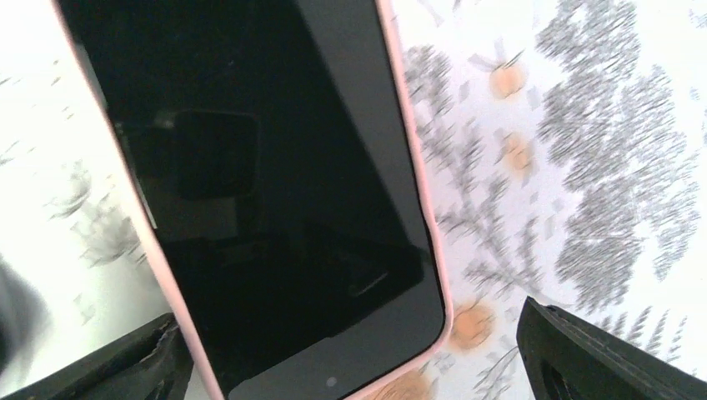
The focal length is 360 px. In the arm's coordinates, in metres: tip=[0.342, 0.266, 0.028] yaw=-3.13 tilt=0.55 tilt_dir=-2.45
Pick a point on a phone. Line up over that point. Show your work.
Phone: pixel (251, 95)
Spot straight below the gripper: (335, 304)
Offset right in the image ≈ -0.023 m
Offset up in the image ≈ 0.063 m
Image right, in the arm's axes = (cos(yaw), sin(yaw)) = (cos(-3.13), sin(-3.13)) = (-1.000, -0.012)
Image up, in the arm's axes = (-sin(yaw), cos(yaw)) = (0.012, -1.000)
Move = offset right × image right + offset up × image up = -0.023 × (-1.000, -0.012) + 0.063 × (0.012, -1.000) = (0.024, -0.063) m
Target = tip + move = (0.342, 0.266) + (0.024, -0.063) = (0.366, 0.203) m
Length of the move = √(0.024² + (-0.063)²) = 0.067 m
Lined up to begin with (within 0.02 m)? 0.067 ≥ 0.02, so no
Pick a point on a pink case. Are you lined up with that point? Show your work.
Pink case: pixel (131, 199)
Spot straight below the gripper: (335, 304)
Offset right in the image ≈ -0.054 m
Offset up in the image ≈ 0.037 m
Image right, in the arm's axes = (cos(yaw), sin(yaw)) = (cos(-3.13), sin(-3.13)) = (-1.000, -0.012)
Image up, in the arm's axes = (-sin(yaw), cos(yaw)) = (0.012, -1.000)
Move = offset right × image right + offset up × image up = -0.054 × (-1.000, -0.012) + 0.037 × (0.012, -1.000) = (0.054, -0.036) m
Target = tip + move = (0.342, 0.266) + (0.054, -0.036) = (0.396, 0.230) m
Length of the move = √(0.054² + (-0.036)²) = 0.065 m
Lined up (within 0.02 m)? 0.065 ≥ 0.02, so no
